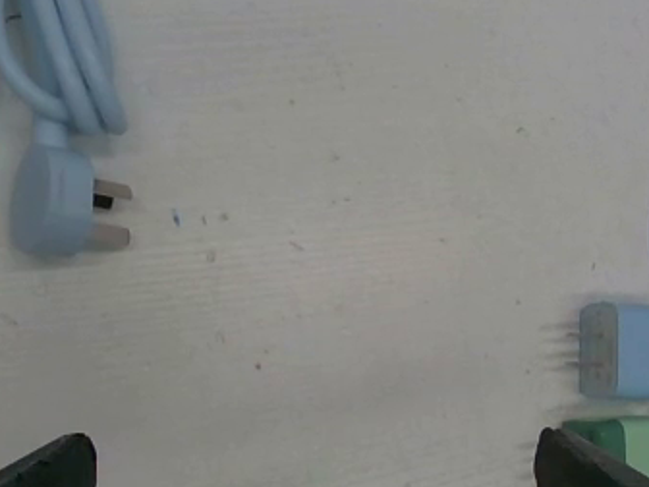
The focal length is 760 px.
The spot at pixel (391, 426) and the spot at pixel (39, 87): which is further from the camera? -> The spot at pixel (391, 426) is more distant.
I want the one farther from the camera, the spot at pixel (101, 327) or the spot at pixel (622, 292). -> The spot at pixel (622, 292) is further.
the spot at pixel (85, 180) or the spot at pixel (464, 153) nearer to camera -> The spot at pixel (85, 180) is the nearer one.
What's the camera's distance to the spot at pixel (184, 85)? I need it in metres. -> About 0.297 m.
